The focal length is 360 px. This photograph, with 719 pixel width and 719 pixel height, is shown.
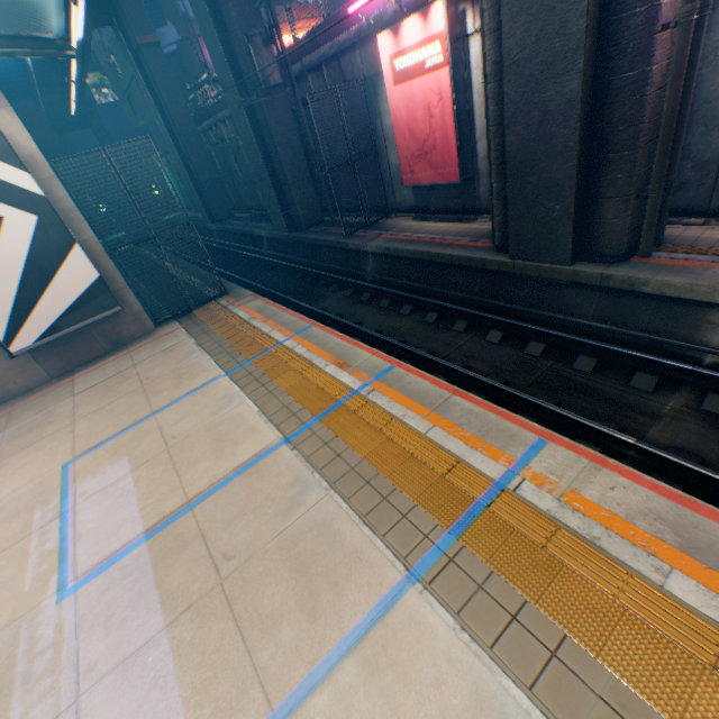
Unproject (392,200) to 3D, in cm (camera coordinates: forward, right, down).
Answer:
(1516, 140, -671)

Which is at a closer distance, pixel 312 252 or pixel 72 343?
pixel 72 343

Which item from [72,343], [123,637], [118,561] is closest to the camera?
[123,637]

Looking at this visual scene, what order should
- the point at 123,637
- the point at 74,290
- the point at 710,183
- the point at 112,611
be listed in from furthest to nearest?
the point at 74,290 → the point at 710,183 → the point at 112,611 → the point at 123,637

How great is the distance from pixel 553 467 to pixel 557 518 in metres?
0.64

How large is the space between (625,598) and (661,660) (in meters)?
0.42

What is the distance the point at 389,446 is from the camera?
5.04 meters

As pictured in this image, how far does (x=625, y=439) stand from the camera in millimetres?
5184

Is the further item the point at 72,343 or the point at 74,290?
the point at 72,343

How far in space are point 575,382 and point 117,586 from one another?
777 centimetres

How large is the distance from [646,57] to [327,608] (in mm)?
9070

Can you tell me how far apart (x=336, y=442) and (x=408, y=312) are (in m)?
6.14

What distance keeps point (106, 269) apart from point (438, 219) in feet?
36.1

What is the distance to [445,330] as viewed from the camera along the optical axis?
9.43 meters

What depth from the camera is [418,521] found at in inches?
159

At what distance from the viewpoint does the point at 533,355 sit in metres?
7.73

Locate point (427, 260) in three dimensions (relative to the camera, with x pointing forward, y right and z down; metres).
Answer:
(11.30, 2.14, -3.13)

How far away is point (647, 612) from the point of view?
2.91 meters

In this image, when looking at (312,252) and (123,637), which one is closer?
(123,637)

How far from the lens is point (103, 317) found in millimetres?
9789

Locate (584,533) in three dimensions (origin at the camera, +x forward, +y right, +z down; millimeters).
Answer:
(3510, 2199, 1695)

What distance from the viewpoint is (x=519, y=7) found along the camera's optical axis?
6.29 meters

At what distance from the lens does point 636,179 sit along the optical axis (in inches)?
268
